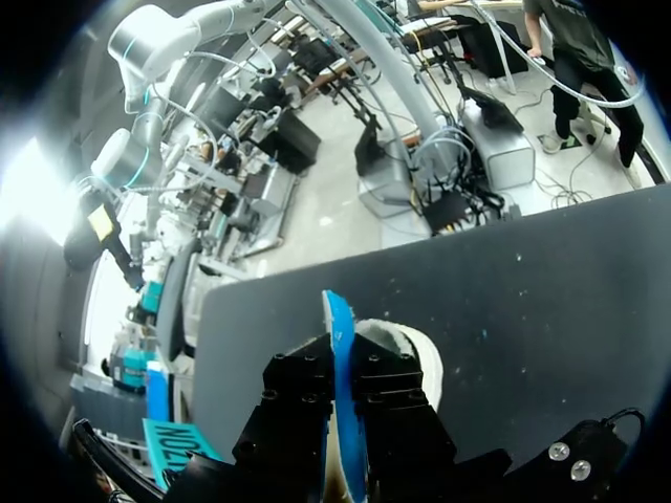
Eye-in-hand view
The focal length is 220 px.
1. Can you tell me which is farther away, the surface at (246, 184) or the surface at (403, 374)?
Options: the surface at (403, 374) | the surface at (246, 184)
the surface at (246, 184)
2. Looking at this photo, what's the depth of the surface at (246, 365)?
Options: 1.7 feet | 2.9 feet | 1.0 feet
1.0 feet
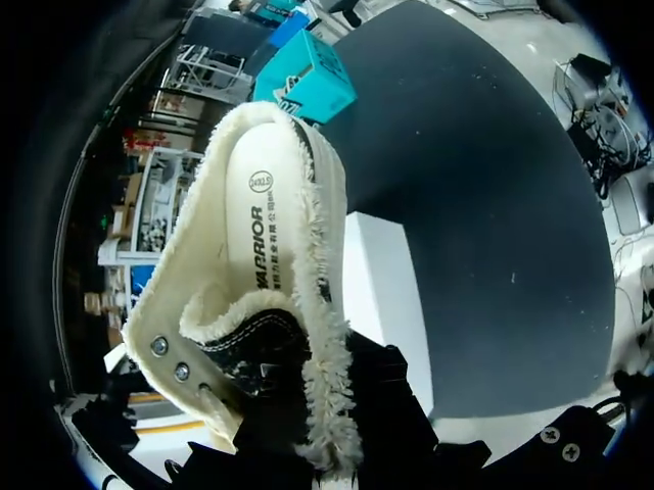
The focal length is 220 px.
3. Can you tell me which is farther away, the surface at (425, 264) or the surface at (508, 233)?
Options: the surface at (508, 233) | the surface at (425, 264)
the surface at (425, 264)
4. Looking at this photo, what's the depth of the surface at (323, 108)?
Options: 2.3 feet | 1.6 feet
1.6 feet
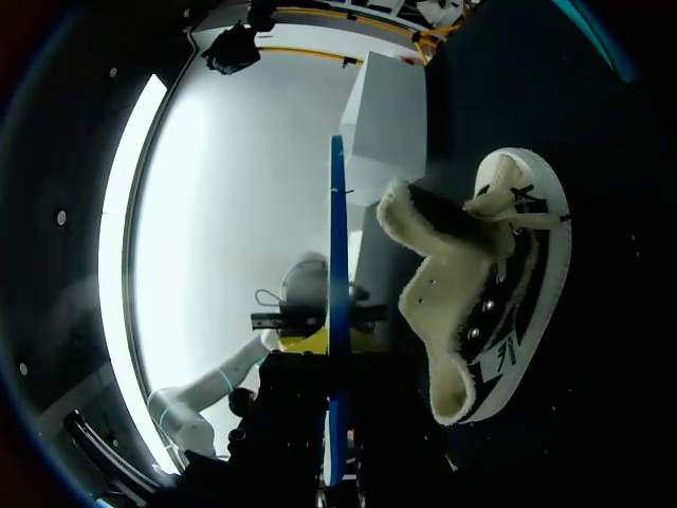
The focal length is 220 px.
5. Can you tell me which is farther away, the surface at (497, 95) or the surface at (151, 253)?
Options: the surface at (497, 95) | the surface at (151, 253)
the surface at (151, 253)
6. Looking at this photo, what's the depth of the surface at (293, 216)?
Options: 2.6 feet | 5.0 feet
5.0 feet
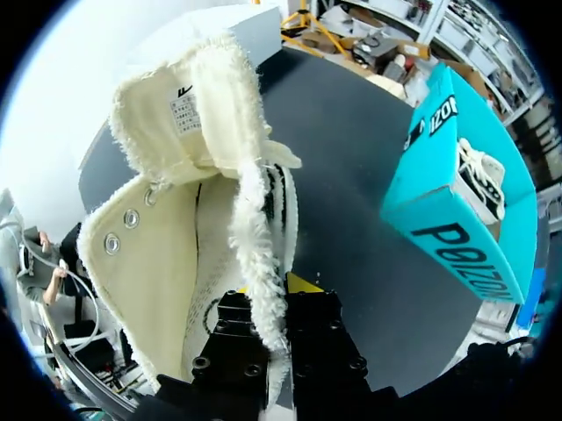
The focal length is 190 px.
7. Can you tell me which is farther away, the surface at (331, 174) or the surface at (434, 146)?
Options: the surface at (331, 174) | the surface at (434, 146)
the surface at (331, 174)
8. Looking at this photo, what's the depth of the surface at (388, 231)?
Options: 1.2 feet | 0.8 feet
0.8 feet
